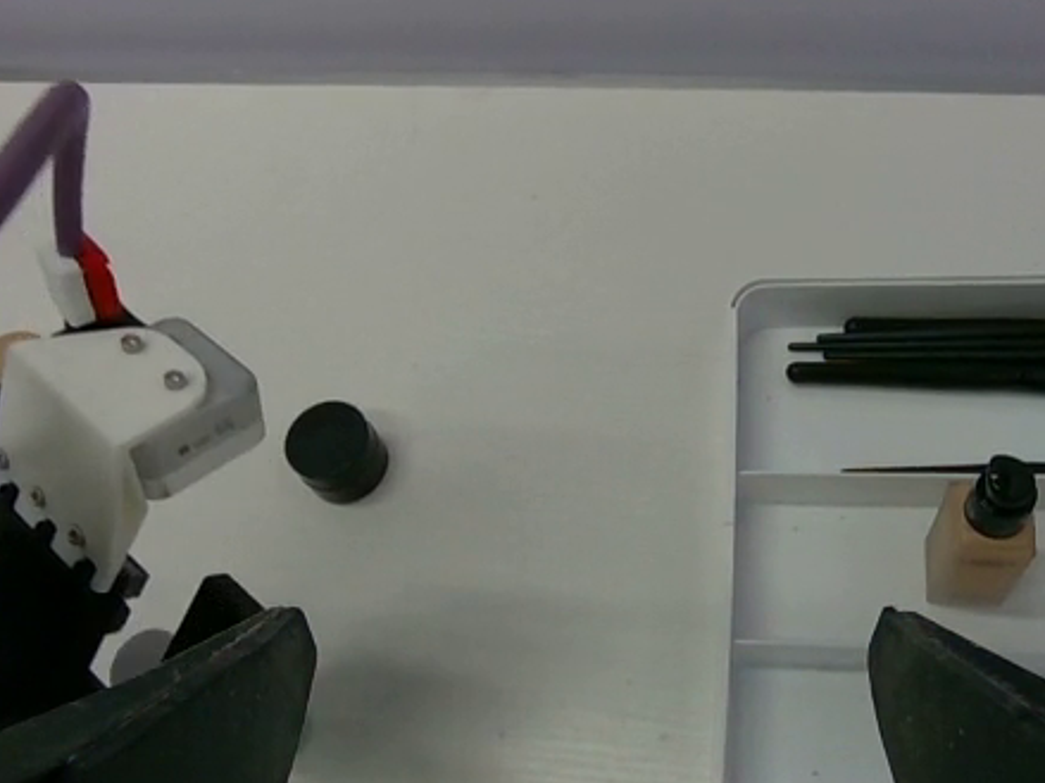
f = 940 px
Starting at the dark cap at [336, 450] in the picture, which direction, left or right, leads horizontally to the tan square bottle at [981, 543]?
right

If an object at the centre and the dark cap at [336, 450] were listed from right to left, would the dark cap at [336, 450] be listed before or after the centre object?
after

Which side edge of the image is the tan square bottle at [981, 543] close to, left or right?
right

